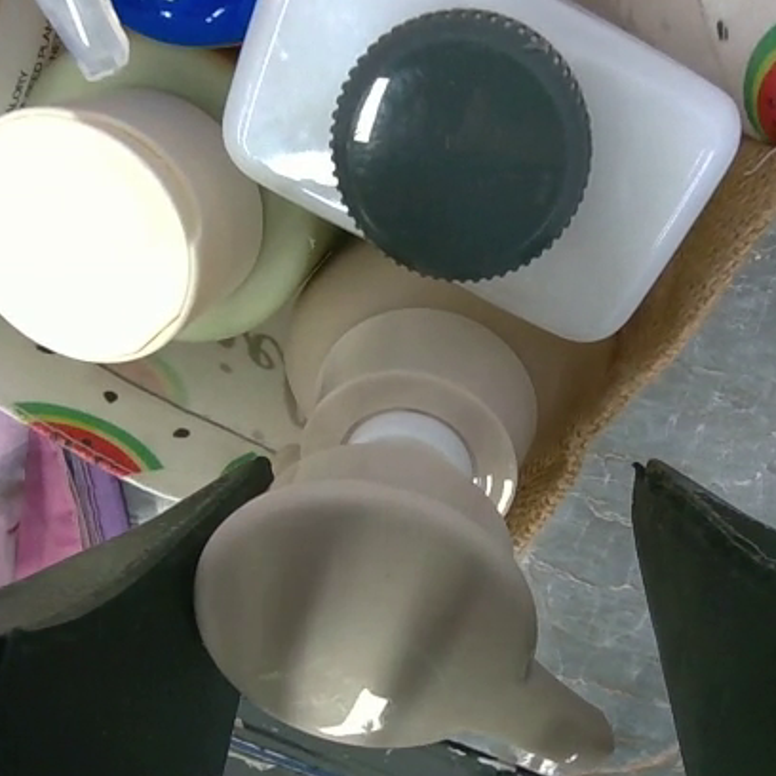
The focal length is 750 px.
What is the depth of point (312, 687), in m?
0.100
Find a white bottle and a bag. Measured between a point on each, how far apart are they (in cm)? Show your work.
White bottle: pixel (425, 96), depth ≈ 9.4 cm
Bag: pixel (166, 419), depth ≈ 18.0 cm
Offset across the image ≈ 7.9 cm
Depth offset = 18.0 - 9.4 = 8.6 cm
Total distance = √(offset across the image² + depth offset²) = √(7.9² + 8.6²) = 11.7 cm
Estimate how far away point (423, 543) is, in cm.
9.8
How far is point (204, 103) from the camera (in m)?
0.150
